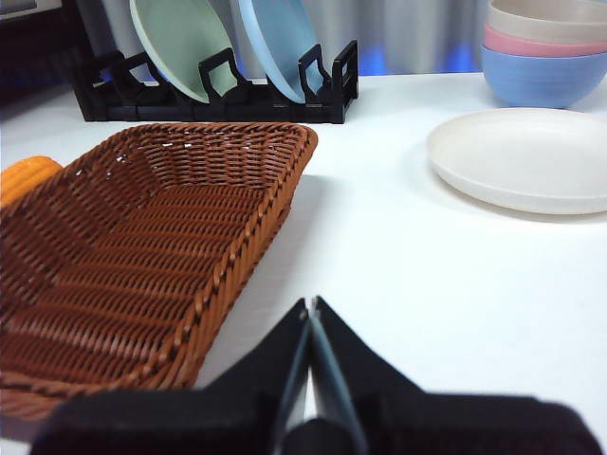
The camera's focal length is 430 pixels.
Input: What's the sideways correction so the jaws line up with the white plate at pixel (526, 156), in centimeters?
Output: 21 cm right
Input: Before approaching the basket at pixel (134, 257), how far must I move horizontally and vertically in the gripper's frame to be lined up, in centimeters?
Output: 14 cm left, then 7 cm down
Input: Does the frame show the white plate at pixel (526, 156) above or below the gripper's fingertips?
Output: above
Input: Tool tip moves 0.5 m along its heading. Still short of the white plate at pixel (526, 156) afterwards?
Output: no
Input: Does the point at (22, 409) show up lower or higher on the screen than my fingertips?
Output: lower
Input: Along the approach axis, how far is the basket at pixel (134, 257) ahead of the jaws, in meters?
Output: 0.18 m
